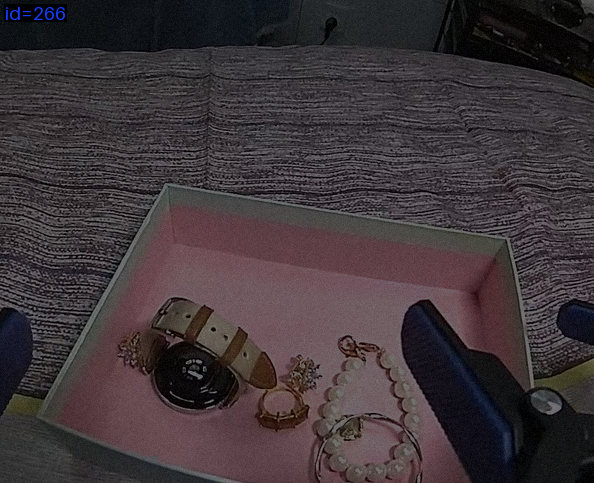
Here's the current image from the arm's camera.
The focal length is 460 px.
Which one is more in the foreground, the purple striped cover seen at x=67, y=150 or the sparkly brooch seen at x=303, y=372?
the sparkly brooch

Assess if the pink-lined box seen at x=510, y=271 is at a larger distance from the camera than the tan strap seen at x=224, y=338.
yes

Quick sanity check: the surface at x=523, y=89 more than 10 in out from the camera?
yes

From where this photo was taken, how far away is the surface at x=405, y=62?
roughly 19 in

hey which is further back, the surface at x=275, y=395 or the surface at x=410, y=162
the surface at x=410, y=162

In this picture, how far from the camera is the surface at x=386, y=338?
roughly 10 in

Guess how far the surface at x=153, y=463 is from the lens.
roughly 6 in

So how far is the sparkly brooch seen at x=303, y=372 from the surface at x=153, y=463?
roughly 4 in

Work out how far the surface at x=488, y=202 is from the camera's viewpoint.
roughly 14 in

